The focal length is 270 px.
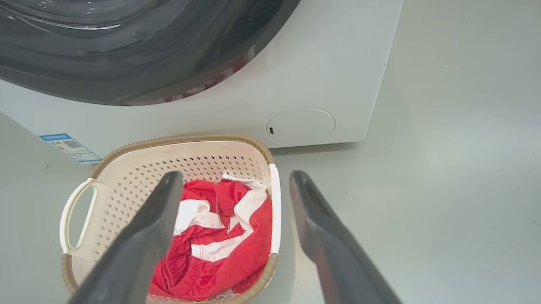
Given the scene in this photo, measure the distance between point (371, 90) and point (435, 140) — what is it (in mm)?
199

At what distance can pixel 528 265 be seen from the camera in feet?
1.261

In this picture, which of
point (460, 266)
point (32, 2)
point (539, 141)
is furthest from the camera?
point (539, 141)

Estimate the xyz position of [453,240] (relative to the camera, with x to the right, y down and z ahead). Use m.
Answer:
(0.274, 0.133, 0.417)

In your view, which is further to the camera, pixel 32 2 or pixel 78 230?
pixel 78 230

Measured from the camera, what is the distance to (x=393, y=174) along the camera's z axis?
0.490 meters

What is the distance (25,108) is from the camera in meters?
0.418

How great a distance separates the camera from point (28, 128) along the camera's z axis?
462 millimetres

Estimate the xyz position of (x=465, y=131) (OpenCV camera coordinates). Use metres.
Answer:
(0.351, -0.037, 0.518)

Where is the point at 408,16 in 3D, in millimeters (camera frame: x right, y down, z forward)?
(339, -334, 716)

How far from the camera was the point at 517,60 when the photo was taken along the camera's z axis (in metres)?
0.592

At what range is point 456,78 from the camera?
589 millimetres

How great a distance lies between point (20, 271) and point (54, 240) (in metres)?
0.094

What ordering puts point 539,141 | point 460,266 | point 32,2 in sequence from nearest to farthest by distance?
point 32,2 < point 460,266 < point 539,141

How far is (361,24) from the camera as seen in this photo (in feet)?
1.058

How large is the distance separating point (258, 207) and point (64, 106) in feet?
1.168

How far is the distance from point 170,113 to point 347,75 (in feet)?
0.883

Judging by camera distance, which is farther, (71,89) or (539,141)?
(539,141)

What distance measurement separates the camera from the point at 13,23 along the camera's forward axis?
0.290 m

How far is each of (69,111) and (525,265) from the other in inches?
28.61

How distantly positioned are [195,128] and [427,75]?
1.619ft

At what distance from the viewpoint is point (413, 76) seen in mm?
608

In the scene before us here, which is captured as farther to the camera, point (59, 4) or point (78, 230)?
point (78, 230)
